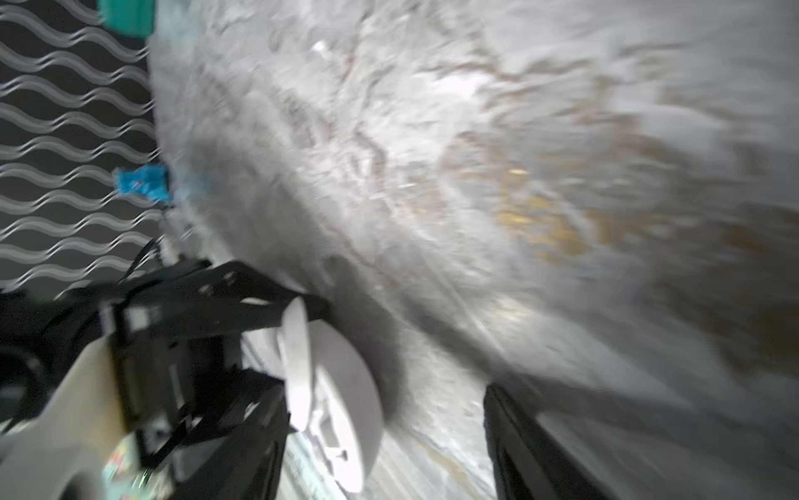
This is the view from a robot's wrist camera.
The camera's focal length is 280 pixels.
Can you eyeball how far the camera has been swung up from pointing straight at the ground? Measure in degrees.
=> 43°.
